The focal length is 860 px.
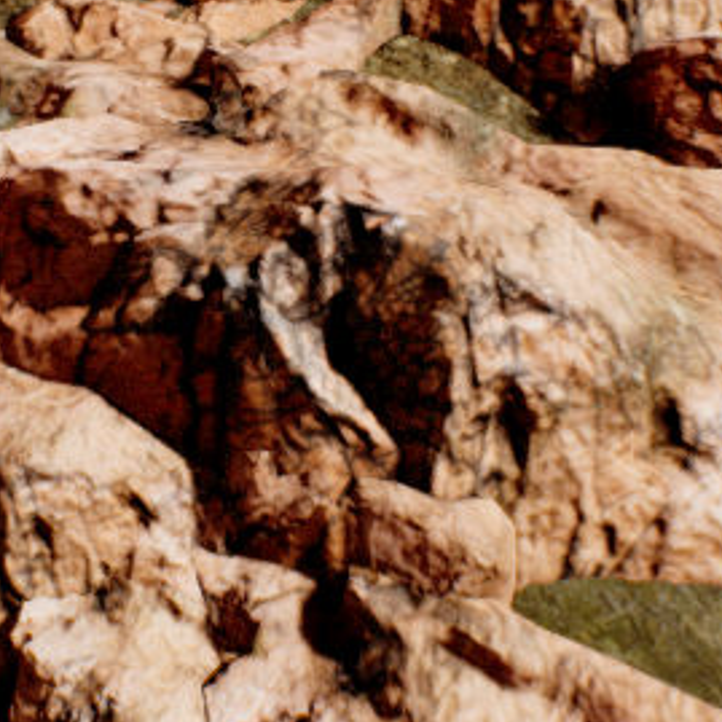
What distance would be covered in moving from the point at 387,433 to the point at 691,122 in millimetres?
20995

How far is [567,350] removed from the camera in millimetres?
21268

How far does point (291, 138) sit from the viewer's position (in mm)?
28370

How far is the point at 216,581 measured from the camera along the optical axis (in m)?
20.1

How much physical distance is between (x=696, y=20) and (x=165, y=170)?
2750 centimetres

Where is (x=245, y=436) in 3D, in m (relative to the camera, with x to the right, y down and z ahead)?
(-2.74, 1.59, 20.10)

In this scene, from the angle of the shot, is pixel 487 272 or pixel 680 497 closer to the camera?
pixel 487 272

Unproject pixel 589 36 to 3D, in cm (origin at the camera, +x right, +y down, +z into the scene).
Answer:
(951, -1385, 3625)

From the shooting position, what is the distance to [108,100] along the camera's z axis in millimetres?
30700

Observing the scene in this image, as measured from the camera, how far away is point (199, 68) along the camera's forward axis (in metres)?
32.0

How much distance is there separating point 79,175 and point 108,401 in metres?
6.07

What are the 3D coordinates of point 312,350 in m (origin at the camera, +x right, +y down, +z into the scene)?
(-1.23, -0.36, 20.49)

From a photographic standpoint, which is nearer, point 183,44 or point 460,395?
point 460,395

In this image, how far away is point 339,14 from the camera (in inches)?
1459

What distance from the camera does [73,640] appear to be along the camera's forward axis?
1870cm

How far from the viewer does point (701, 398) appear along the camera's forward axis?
24.2 m

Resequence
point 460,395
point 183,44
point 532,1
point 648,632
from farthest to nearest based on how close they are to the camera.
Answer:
point 532,1, point 183,44, point 648,632, point 460,395

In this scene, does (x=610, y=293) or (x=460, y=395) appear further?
(x=610, y=293)

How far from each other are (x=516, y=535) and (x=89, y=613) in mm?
9841

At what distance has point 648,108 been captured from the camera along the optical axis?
34357 millimetres

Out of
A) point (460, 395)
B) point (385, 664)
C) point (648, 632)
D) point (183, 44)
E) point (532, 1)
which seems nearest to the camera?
point (385, 664)

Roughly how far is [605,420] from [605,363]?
1.30 metres

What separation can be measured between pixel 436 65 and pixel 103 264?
2145 centimetres
